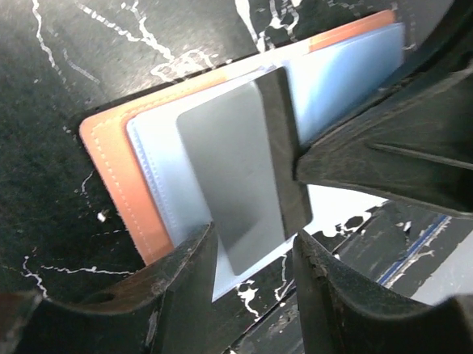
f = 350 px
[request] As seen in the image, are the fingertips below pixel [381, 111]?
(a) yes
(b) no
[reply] a
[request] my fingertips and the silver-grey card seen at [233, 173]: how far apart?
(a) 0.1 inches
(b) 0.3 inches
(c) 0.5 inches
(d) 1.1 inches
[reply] d
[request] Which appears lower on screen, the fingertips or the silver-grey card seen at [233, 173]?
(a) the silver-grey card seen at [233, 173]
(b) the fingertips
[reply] b
